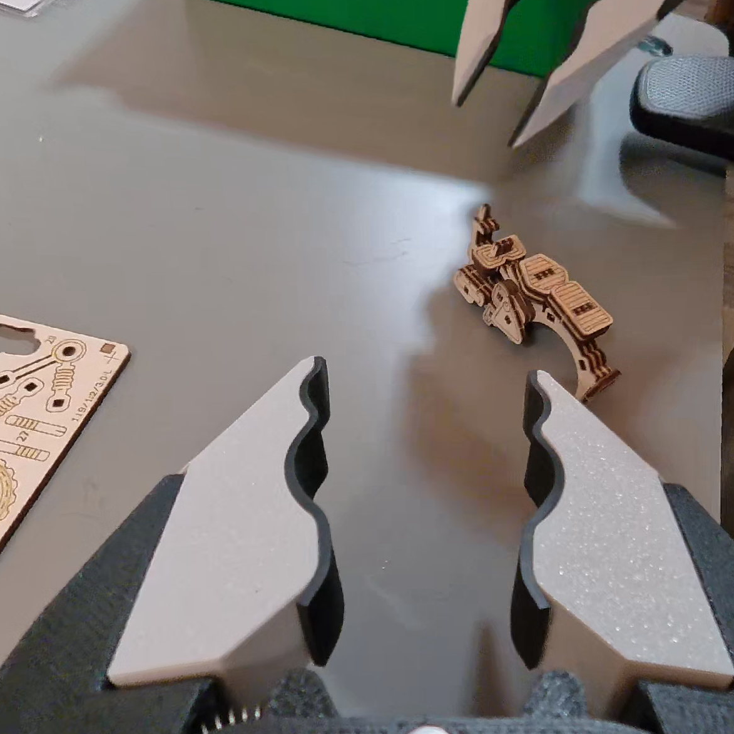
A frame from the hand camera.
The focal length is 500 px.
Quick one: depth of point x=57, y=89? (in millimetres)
Maybe 313 mm.
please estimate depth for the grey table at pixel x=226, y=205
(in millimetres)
About 265 mm.
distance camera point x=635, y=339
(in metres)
Maybe 0.224 m.
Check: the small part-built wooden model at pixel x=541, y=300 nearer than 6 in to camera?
no
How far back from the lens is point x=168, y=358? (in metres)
About 0.211 m.
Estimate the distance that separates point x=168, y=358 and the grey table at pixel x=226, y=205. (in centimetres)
approx 9.2 cm
